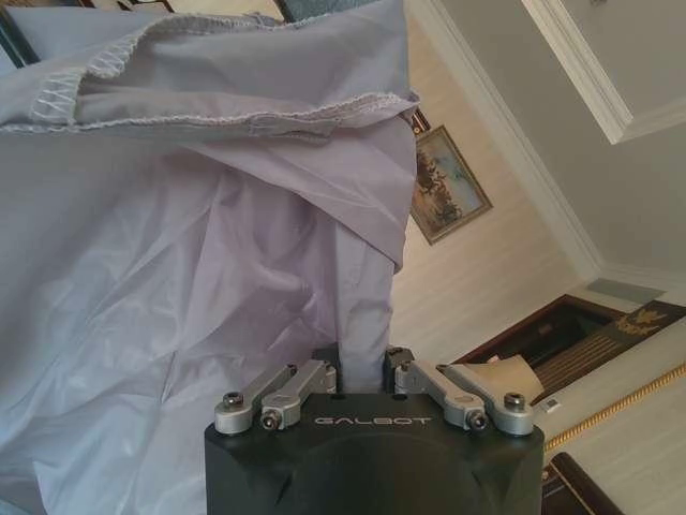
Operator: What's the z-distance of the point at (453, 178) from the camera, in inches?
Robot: approx. 139.5in
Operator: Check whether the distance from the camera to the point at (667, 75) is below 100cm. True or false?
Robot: false
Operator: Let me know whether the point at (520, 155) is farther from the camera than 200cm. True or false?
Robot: true
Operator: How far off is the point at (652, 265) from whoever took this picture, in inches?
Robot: approx. 114.7in
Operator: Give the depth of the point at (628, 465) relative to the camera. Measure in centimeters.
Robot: approx. 170.3cm
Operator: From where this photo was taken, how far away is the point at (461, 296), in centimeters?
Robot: approx. 362.3cm
